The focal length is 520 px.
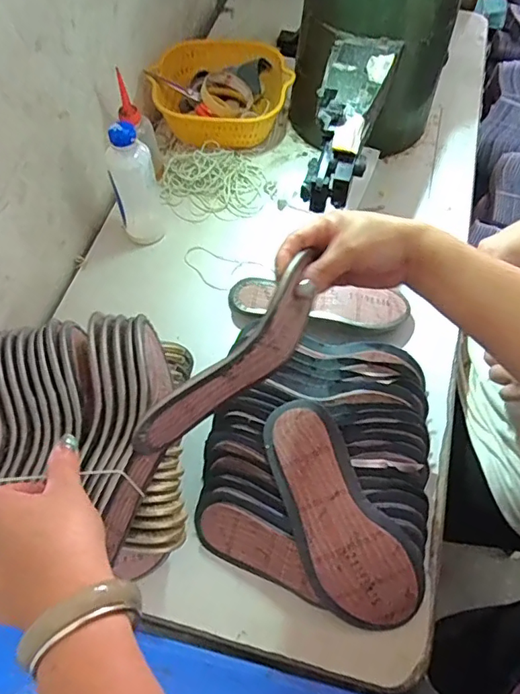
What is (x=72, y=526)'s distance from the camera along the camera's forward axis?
0.32m

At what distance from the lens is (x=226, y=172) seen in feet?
2.64

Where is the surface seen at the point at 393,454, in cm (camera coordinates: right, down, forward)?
(13.7, 11.0, 53.2)

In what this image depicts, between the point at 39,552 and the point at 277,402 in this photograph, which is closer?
the point at 39,552

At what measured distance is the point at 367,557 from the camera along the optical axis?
0.48 m

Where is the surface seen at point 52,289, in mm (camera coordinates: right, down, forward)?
(-278, -77, 696)

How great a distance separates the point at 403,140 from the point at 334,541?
663 mm

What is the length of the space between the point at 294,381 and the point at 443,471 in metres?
0.20

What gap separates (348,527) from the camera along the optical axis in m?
0.48

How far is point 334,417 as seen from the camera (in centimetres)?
54.3

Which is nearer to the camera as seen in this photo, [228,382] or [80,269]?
[228,382]

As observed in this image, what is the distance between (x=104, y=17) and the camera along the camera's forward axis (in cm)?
69.3

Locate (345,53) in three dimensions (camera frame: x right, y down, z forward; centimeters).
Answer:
(11.1, -37.8, 67.1)

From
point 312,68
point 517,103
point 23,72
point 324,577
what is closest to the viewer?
point 324,577

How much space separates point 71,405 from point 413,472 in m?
0.34

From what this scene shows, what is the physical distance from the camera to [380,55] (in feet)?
2.18

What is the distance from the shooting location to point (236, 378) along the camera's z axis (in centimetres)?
42.9

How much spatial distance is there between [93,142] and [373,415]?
0.52 meters

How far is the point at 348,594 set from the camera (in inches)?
19.01

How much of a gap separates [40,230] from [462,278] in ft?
1.64

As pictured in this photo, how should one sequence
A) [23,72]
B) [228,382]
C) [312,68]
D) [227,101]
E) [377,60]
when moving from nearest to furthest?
1. [228,382]
2. [23,72]
3. [377,60]
4. [312,68]
5. [227,101]

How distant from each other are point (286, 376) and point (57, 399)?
0.26 metres

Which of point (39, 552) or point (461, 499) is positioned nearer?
point (39, 552)
